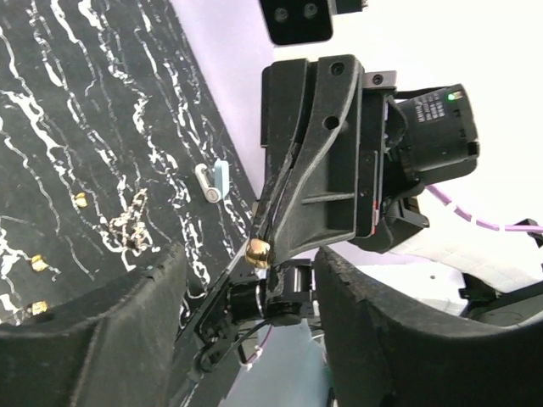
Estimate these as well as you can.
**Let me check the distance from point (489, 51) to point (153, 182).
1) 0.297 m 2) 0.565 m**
2)

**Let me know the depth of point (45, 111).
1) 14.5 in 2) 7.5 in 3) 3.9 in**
1)

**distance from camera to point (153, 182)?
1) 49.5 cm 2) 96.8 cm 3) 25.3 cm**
1)

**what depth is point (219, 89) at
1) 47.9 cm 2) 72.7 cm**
2)

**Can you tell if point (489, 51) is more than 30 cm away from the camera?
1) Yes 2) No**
1)

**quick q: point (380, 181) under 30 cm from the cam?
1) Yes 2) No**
1)

